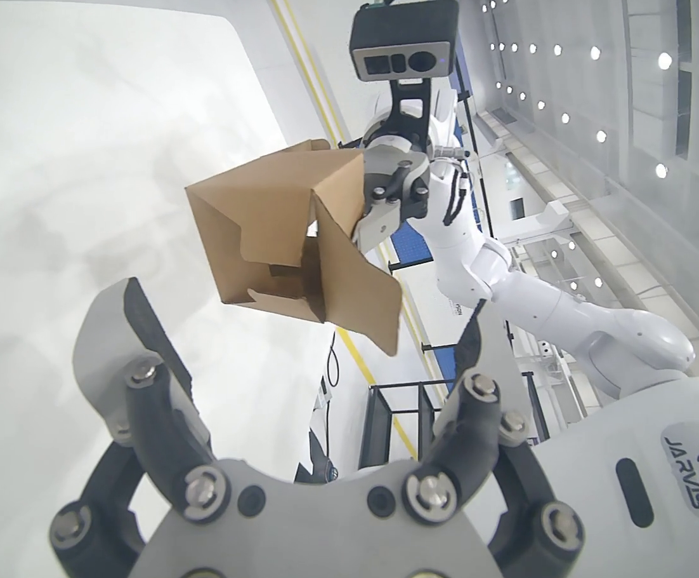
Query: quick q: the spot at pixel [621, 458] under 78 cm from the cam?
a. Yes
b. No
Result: a
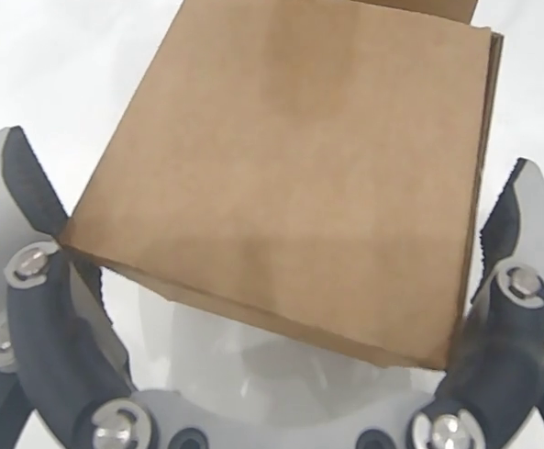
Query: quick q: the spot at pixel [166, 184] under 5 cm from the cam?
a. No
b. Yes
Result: a
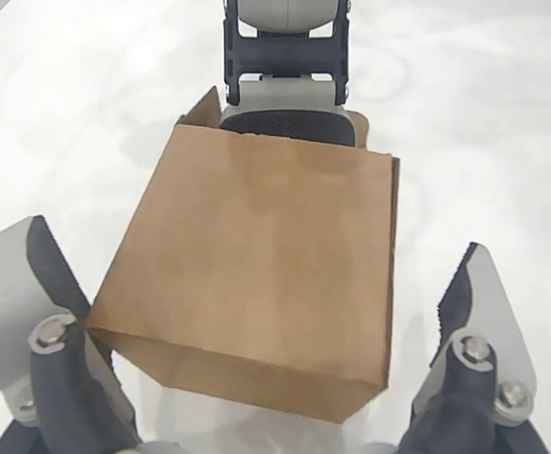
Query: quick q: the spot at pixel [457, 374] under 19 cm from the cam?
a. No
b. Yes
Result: b
